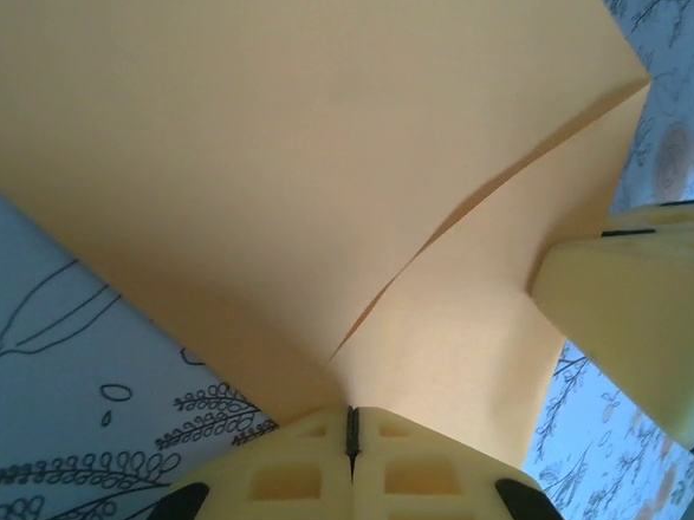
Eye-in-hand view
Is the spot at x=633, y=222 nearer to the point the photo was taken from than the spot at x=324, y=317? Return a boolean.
false
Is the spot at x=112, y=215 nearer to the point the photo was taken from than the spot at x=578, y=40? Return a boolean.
true
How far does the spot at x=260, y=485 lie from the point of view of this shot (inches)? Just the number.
3
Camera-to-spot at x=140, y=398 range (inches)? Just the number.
3
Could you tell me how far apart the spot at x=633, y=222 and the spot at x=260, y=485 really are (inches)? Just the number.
4
